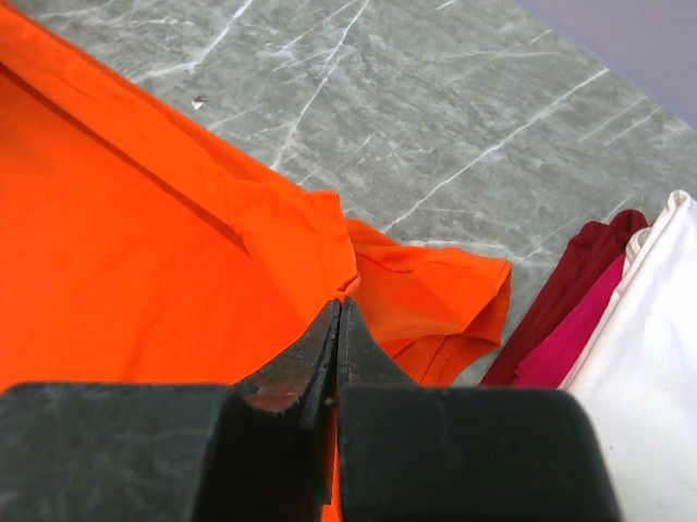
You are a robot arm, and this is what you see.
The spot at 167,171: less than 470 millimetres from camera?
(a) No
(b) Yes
b
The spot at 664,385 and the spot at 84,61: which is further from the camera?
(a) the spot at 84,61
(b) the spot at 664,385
a
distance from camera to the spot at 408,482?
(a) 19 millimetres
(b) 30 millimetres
b
